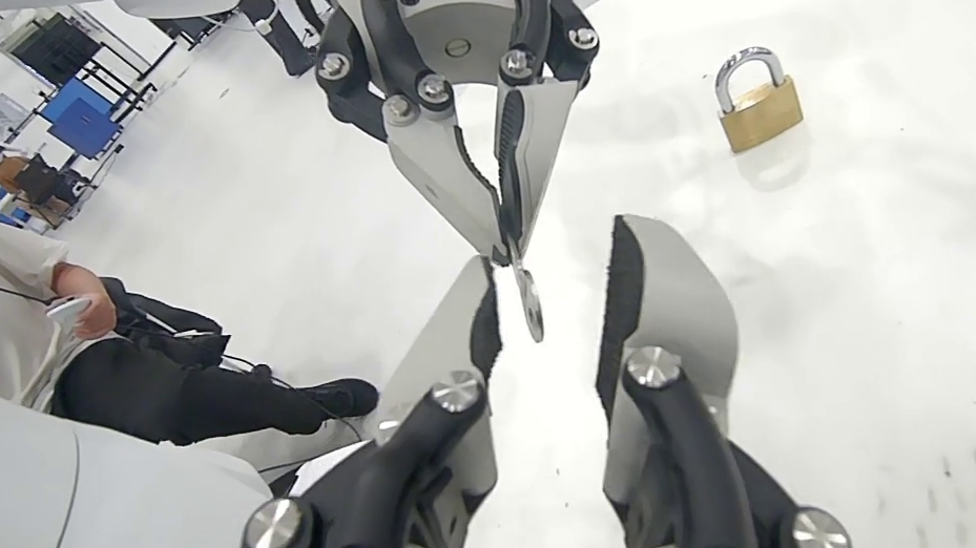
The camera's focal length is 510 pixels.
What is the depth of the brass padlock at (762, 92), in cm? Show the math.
True span ≈ 4.1 cm
Endpoints: (721, 109), (792, 80)
Span in the image = sqrt((792 - 721)^2 + (109 - 80)^2) = 77 px
Distance from the camera = focal length * true span / span in the image = 510 * 4.1 / 77 = 27.2 cm
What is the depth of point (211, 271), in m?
2.544
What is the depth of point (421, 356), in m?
0.094
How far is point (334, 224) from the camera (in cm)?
212.2
